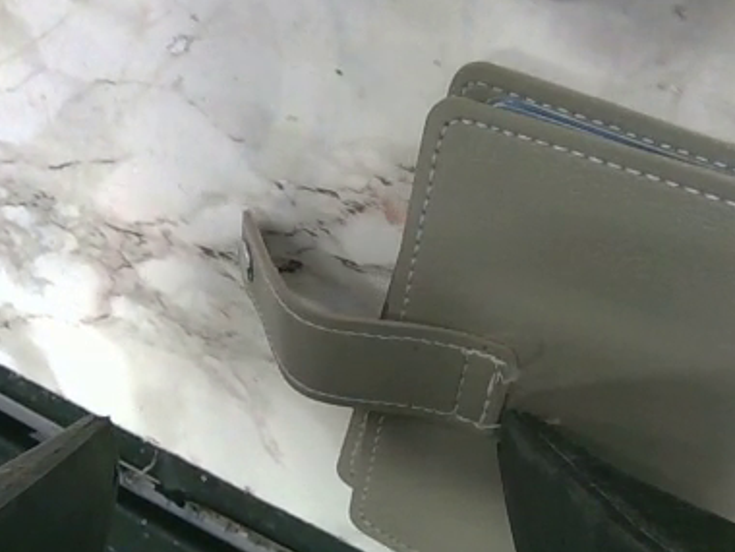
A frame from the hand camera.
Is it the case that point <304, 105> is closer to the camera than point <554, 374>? no
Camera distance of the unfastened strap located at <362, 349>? 15.0 cm
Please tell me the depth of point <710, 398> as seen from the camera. 13.1 cm
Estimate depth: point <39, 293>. 22.9 cm
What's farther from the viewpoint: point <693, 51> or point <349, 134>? point <349, 134>
